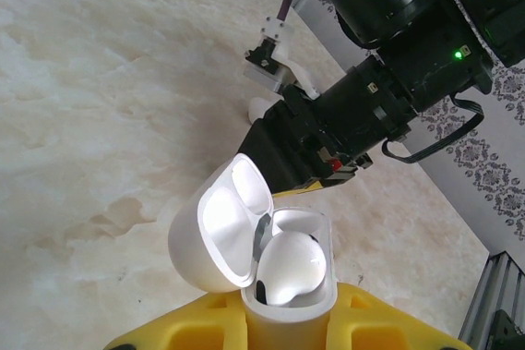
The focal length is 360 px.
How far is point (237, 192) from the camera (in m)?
0.099
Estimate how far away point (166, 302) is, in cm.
24.6
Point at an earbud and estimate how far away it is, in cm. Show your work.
Pixel: (292, 263)
Endpoints: (257, 269), (326, 269)
Size in the image = 326 − 257 = 69 px
True size ≈ 1.5 cm
Distance from the camera = focal length × true size / size in the image = 360 × 1.5 / 69 = 7.8 cm
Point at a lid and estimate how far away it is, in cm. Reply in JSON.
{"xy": [212, 240], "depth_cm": 7.2}
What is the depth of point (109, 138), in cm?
29.6
